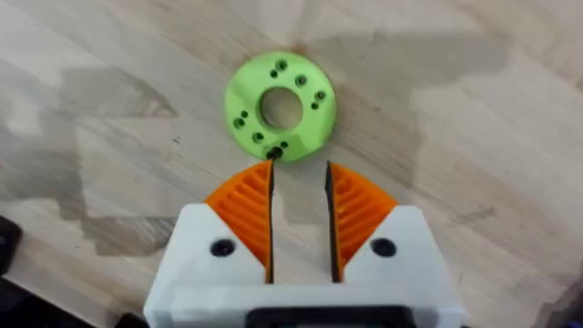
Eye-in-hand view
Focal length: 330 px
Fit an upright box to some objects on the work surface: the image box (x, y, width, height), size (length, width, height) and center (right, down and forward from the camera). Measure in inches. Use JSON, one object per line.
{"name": "green round disc", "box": [225, 52, 111, 109], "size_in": [3.3, 3.1, 0.8], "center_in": [-0.3, -1.8, 10.4]}

